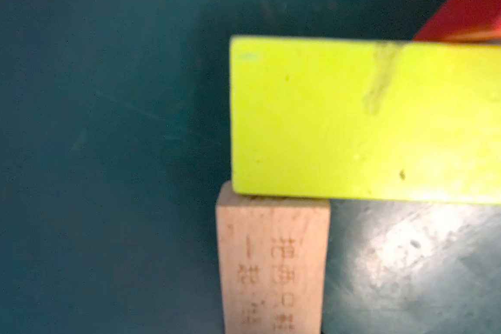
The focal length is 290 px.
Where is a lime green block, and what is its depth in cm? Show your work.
Pixel: (359, 120)
Edges: (390, 199), (395, 42)
Size in the image = √((395 − 390)² + (199 − 42)²) = 157 px
Physical size ≈ 2.9 cm
Distance from the camera = focal length × physical size ÷ size in the image = 290 × 2.9 ÷ 157 = 5.4 cm
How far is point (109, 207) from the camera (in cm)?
8.2
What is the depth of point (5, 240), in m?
0.087
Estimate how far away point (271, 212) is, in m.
0.063
